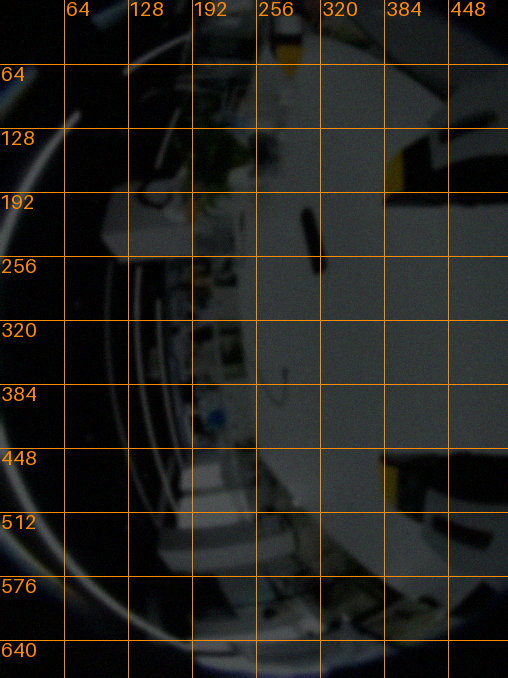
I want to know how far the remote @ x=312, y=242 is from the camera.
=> 42.2 cm
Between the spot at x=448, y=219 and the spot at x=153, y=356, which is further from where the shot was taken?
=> The spot at x=153, y=356
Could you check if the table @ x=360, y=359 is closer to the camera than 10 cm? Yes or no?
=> No
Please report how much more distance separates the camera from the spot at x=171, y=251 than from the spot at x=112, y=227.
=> 105.5 cm
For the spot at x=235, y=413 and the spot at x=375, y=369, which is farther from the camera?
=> The spot at x=235, y=413
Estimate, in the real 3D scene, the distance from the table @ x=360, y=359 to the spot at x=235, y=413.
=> 261.7 cm
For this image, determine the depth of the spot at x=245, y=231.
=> 98.4 cm
